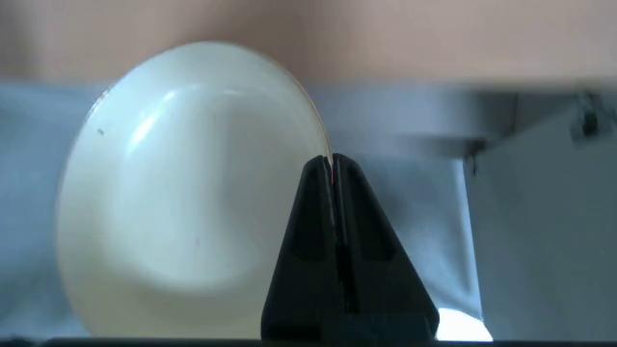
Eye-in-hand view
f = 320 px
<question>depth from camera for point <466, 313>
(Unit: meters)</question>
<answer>0.859 m.</answer>
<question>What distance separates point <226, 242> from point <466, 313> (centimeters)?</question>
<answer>89.9 cm.</answer>
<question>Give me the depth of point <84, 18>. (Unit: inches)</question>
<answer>10.0 in.</answer>
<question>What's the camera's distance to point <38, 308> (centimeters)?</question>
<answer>64.0 cm.</answer>
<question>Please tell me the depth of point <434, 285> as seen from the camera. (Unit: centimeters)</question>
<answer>88.4 cm.</answer>
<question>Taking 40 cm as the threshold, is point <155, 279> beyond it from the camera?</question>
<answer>No.</answer>
